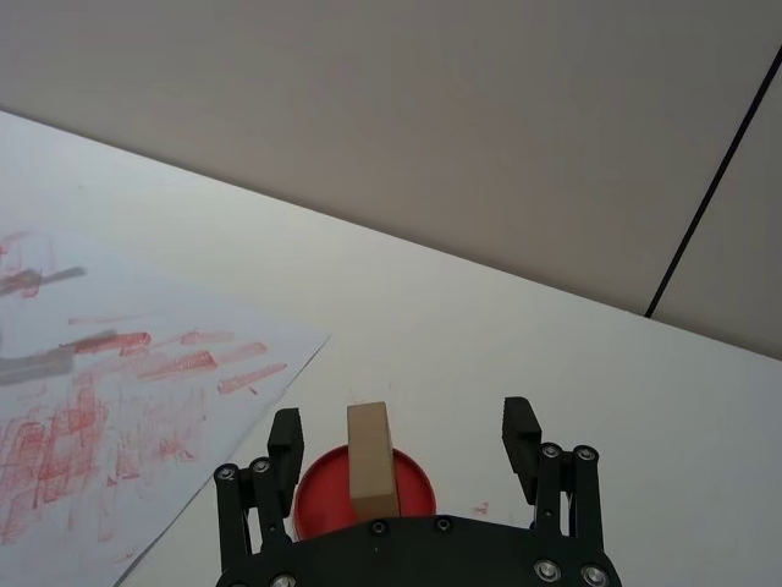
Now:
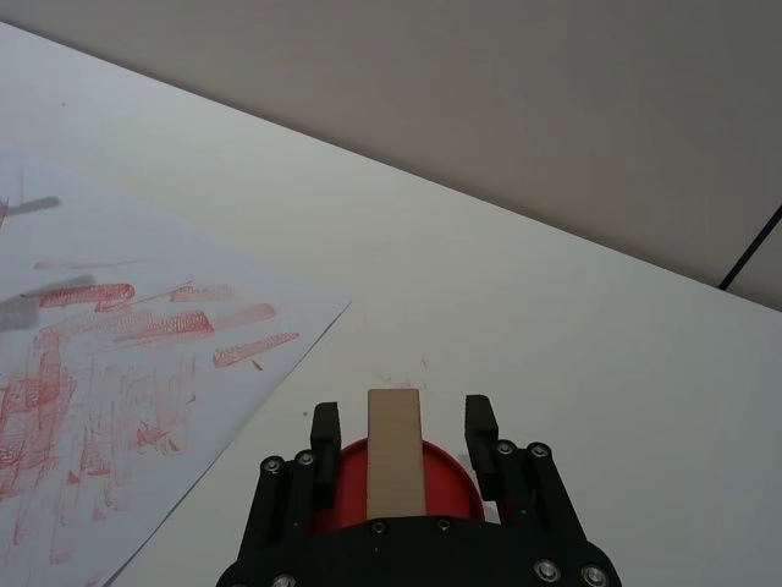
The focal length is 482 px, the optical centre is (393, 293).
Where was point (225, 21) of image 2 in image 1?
[219, 113]
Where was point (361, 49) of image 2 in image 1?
[332, 132]
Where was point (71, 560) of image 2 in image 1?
[114, 540]
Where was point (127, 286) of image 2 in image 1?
[145, 334]
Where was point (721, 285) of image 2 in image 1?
[646, 313]
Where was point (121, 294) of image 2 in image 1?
[140, 340]
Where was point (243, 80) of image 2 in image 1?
[235, 159]
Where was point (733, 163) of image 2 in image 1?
[637, 210]
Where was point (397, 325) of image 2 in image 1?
[367, 355]
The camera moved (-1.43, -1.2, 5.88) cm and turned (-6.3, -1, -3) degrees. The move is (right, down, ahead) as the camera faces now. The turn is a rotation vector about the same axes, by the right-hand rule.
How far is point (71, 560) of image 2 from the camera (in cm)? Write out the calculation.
Same point in image 1: (114, 540)
Lens distortion: small
Corrected for the turn = (114, 540) rotated by (6.3, 1, 3) degrees = (127, 461)
Shift in y = 461 - 560 = -99 px
Pixels from centre = 461 - 293 = 168 px
Depth = (focal length * move down - pixels from centre * move ahead) / shift = (482 * (-1.2) - 168 * 5.88) / (-99) = (-578.4 - 987.84) / (-99) = -1566.24 / (-99) = 15.8 cm
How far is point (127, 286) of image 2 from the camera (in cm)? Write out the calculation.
Same point in image 1: (145, 334)
Lens distortion: small
Corrected for the turn = (145, 334) rotated by (6.3, 1, 3) degrees = (156, 268)
Shift in x = 156 - 127 = 29 px
Pixels from centre = 156 - 393 = -237 px
Depth = (focal length * move right - pixels from centre * move ahead) / shift = (482 * (-1.43) - (-237) * 5.88) / 29 = (-689.26 - (-1393.56)) / 29 = 704.3 / 29 = 24.3 cm
